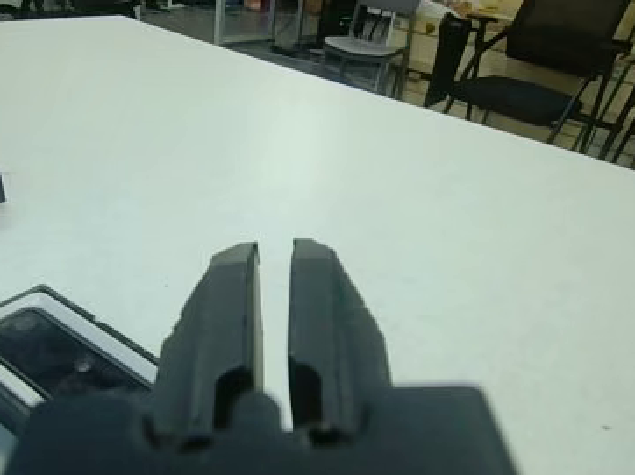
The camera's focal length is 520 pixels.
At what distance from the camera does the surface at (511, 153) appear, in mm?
~562 millimeters
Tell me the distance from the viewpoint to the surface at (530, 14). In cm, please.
~265.9 centimeters
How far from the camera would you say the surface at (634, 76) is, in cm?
~264.3 centimeters
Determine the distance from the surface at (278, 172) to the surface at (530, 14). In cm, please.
~265.9 centimeters
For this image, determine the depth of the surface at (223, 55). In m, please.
~0.749 meters
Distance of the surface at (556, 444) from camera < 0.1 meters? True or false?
false
